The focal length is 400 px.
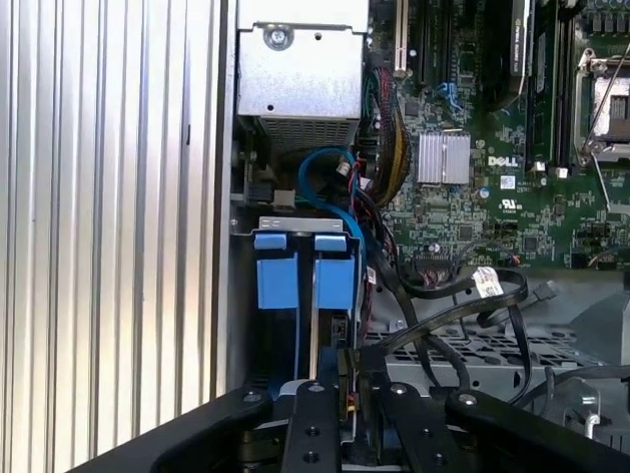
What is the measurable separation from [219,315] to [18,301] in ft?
0.93

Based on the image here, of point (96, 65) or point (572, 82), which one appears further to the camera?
point (96, 65)

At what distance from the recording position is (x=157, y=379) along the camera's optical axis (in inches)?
14.47

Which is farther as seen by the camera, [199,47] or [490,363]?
[199,47]

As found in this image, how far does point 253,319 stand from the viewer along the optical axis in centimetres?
28.5

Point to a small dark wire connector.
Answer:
[350, 382]

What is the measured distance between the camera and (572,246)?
1.131 feet

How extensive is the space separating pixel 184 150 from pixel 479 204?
10.56 inches

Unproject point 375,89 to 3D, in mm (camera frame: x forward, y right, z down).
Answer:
(281, 43, -104)

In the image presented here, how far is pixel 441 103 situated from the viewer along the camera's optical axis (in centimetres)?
34.1

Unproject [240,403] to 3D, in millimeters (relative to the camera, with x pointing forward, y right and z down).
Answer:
(105, -20, 45)

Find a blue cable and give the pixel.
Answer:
(302, 178)

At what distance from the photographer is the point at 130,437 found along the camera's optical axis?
36.8 cm

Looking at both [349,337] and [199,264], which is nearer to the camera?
[349,337]

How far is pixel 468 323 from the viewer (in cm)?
35.1

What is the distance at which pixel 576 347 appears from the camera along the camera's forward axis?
1.013ft

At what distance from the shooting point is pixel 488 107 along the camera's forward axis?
320 mm

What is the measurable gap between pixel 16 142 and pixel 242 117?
11.27 inches

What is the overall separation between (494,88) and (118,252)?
34.9cm
